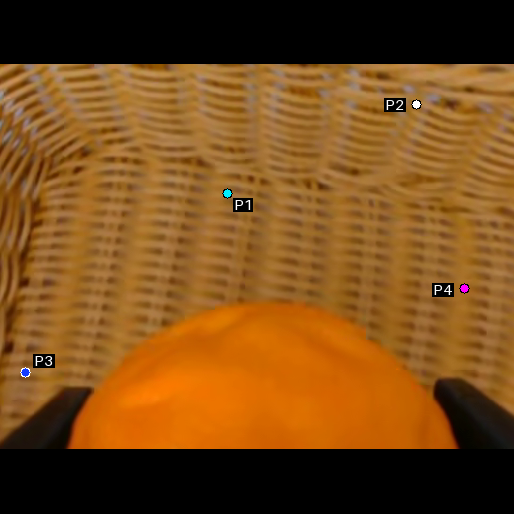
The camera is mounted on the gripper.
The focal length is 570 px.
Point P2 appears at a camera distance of 20 centimetres.
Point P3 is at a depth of 22 centimetres.
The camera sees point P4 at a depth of 24 centimetres.
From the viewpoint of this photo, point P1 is 24 centimetres away.
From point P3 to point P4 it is 18 centimetres.
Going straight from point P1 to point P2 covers 8 centimetres.
